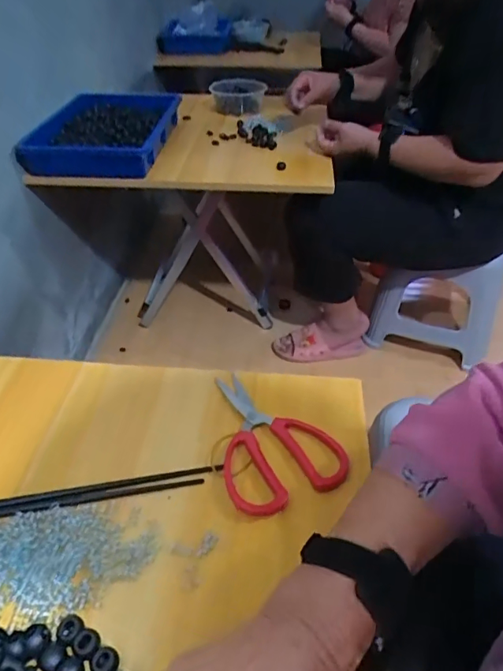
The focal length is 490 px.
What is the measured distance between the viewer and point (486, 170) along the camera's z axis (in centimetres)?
83.5

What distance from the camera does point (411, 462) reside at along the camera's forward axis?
0.323m

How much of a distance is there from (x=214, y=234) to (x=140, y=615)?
1229 mm

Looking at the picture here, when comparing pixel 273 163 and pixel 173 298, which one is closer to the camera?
pixel 273 163

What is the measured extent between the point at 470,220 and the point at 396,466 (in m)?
0.773

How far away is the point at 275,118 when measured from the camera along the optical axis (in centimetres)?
123.2

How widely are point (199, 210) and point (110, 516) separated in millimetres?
889

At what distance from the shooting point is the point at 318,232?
108.7cm

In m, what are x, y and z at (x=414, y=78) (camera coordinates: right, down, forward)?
(0.301, -0.474, 0.897)

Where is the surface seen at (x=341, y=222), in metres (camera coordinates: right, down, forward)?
(0.193, -0.242, 1.038)

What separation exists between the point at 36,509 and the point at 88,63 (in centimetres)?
132.9

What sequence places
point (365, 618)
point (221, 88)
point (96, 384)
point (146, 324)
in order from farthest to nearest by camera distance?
point (146, 324)
point (221, 88)
point (96, 384)
point (365, 618)

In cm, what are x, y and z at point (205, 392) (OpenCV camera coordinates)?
(-4.8, 6.0, 50.6)

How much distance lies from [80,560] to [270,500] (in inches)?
5.95

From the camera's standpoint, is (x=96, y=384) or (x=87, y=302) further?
(x=87, y=302)

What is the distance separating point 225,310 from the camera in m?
1.468

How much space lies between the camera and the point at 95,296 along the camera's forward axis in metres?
1.358

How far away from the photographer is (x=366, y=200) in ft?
3.214

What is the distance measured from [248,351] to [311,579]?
3.546 feet

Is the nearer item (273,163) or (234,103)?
(273,163)

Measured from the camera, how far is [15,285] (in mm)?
942

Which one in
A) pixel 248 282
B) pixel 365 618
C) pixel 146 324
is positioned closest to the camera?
pixel 365 618

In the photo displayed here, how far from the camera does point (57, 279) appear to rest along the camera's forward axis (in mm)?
1106
